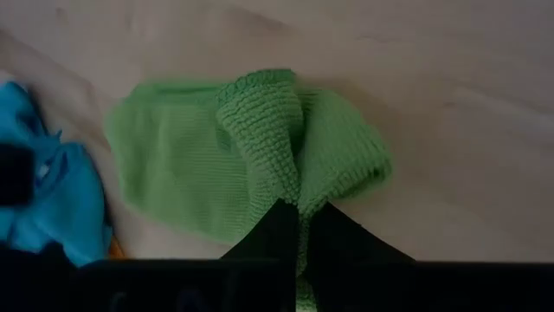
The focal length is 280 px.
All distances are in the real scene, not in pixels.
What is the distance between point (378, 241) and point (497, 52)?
9.8 cm

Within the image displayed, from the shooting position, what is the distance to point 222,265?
0.112 feet

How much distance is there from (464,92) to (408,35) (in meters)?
0.034

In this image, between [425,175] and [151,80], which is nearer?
[425,175]

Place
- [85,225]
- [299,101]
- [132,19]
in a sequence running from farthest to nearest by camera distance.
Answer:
[85,225], [132,19], [299,101]

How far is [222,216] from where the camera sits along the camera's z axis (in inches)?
6.56

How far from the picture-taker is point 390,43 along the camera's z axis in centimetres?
12.8

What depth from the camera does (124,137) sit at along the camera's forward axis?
18.8 centimetres

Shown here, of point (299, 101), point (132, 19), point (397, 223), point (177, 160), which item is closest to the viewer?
point (299, 101)

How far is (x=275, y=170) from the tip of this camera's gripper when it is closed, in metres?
0.021

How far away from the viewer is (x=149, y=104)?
177 millimetres

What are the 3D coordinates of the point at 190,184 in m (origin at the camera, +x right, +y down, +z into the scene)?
(-0.055, 0.016, 0.173)

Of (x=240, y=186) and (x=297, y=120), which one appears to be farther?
(x=240, y=186)

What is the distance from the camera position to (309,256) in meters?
0.092

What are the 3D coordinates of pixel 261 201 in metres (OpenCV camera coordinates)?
(-0.007, 0.017, 0.110)

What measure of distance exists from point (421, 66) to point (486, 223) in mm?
76

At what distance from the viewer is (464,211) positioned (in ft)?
0.416

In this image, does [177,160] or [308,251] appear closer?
[308,251]

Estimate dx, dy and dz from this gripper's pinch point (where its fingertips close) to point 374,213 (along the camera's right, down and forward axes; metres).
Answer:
(0.040, 0.010, 0.038)

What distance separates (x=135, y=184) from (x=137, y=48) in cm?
10.2

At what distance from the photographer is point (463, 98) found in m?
0.118

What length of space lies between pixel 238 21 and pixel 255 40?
16 millimetres

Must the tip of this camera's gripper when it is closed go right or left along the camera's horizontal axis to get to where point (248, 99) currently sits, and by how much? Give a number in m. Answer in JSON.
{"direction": "left", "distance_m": 0.022}

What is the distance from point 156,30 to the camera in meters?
0.197

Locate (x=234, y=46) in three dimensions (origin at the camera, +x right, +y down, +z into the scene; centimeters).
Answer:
(-2.7, -6.8, 16.8)

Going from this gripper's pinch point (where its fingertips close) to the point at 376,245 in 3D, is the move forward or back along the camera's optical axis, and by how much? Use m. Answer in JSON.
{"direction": "back", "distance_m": 0.045}

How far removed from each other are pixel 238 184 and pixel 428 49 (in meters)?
0.113
